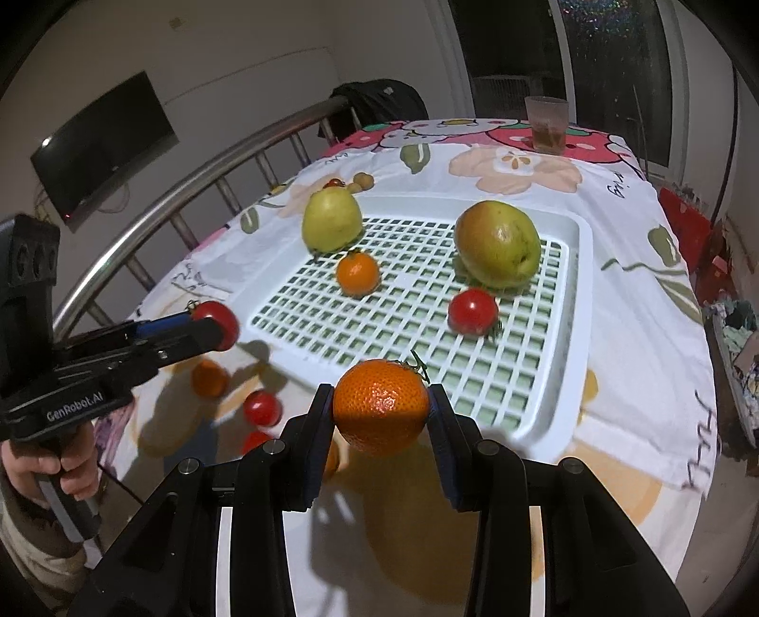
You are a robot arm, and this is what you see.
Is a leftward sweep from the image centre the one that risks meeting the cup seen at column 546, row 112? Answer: No
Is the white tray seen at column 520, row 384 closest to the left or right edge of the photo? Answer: Right
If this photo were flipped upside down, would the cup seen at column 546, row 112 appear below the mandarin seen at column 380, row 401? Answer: Yes
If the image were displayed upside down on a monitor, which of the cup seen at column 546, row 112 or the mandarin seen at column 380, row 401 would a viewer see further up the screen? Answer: The mandarin
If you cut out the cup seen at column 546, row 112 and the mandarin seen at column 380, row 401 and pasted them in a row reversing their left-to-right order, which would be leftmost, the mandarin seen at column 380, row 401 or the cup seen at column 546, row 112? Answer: The cup
